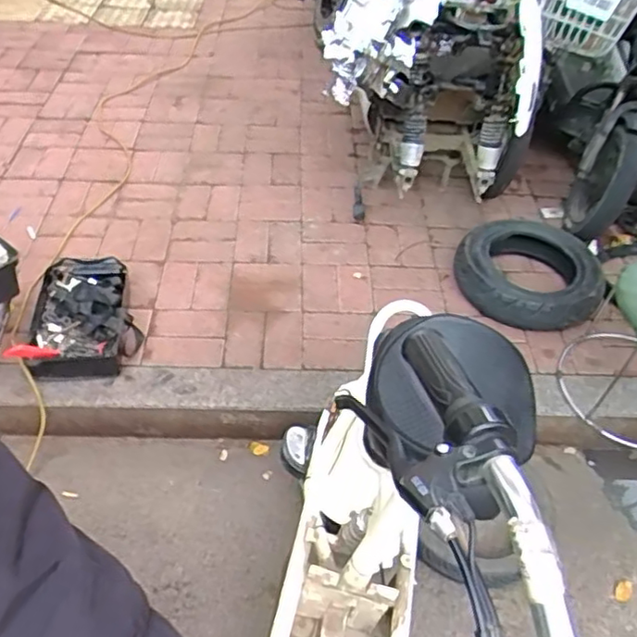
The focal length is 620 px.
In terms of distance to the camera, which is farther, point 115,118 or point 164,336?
point 115,118

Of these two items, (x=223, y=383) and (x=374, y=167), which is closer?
(x=223, y=383)

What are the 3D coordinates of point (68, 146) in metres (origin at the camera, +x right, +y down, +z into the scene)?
(-0.849, -0.585, 2.113)

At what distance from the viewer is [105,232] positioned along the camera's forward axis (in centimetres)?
185.2

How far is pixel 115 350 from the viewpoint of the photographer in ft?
4.88

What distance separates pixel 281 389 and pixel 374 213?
73.1 centimetres

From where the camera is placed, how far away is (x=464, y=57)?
1594mm

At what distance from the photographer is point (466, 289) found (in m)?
1.67

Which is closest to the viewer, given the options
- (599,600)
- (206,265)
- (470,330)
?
(470,330)

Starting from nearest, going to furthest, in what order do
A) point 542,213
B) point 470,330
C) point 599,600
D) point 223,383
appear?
point 470,330, point 599,600, point 223,383, point 542,213

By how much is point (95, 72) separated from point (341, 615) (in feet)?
7.52

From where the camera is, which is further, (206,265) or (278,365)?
(206,265)

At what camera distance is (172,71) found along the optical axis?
2441mm

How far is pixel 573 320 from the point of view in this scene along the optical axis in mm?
1613

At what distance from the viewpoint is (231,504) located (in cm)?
140.5

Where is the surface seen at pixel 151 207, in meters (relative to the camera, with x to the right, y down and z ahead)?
(-0.522, -0.345, 1.938)

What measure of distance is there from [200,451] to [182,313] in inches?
14.74

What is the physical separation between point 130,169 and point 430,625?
1611 millimetres

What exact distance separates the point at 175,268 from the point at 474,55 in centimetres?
96.7

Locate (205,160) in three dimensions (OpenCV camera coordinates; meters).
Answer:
(-0.377, -0.525, 2.064)

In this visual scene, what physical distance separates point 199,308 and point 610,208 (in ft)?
3.94

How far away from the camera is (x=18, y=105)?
2.23 metres

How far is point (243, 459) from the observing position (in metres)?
1.49
